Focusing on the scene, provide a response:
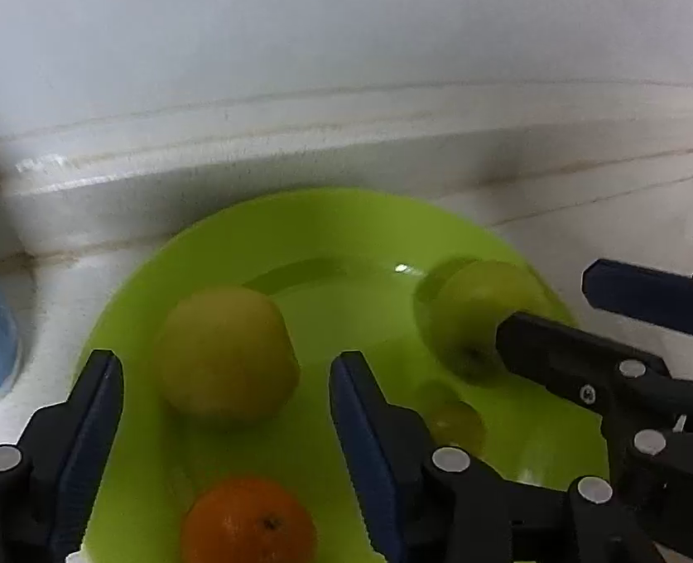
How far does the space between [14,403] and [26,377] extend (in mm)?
13

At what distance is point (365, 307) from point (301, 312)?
29 millimetres

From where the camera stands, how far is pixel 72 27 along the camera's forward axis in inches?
5.67

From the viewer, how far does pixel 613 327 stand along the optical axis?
0.258 m

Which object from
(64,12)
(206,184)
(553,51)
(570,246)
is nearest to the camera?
(64,12)

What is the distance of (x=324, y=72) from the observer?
20.9 cm

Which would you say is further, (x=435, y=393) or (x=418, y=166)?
(x=418, y=166)

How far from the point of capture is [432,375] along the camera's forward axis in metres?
0.215

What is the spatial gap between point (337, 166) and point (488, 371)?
0.117 metres

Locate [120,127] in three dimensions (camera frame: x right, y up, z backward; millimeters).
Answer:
(-92, 64, -188)

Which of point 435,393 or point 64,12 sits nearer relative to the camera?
point 64,12

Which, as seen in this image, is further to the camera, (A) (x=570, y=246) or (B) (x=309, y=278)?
(A) (x=570, y=246)

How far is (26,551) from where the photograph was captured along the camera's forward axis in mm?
54

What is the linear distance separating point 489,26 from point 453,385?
0.167m

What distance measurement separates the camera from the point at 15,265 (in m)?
0.203

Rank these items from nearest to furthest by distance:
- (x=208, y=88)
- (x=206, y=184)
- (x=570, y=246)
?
1. (x=208, y=88)
2. (x=206, y=184)
3. (x=570, y=246)

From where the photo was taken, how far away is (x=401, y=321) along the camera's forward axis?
22.5 centimetres

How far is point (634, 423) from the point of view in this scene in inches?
3.88

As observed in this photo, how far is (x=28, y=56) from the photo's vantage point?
0.473 feet

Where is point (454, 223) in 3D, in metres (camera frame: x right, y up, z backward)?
(0.053, 0.027, -0.245)

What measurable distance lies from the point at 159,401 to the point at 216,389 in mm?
36

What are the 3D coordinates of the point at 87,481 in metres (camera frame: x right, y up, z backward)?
(-0.042, -0.035, -0.073)

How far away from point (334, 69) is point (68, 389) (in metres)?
0.178
